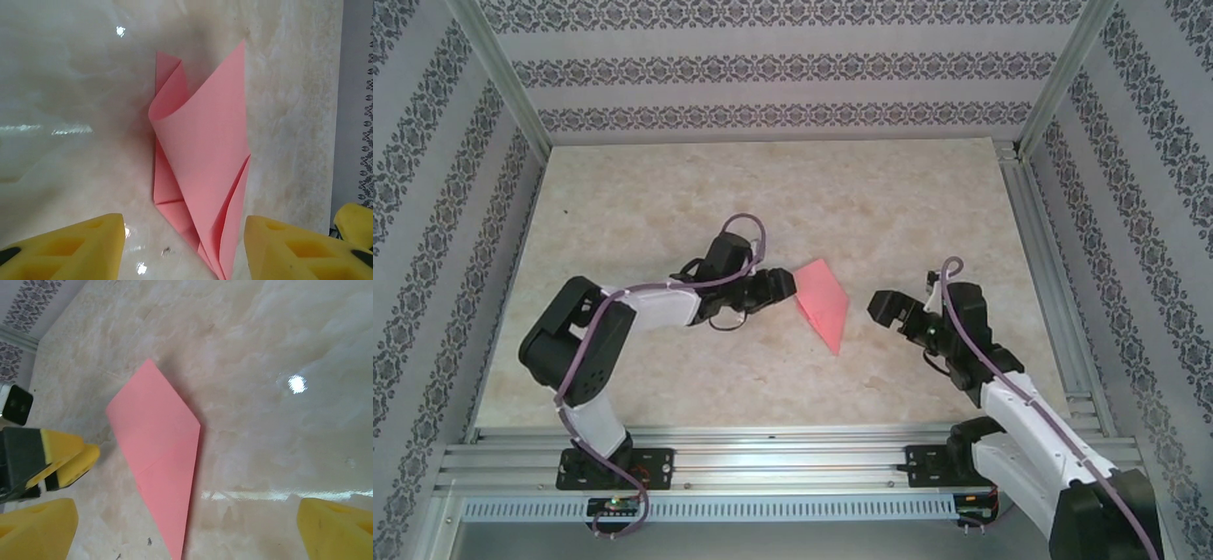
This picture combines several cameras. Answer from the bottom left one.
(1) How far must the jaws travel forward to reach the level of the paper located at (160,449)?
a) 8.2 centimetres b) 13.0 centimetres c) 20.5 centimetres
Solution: b) 13.0 centimetres
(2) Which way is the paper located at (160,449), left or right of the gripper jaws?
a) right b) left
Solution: b) left
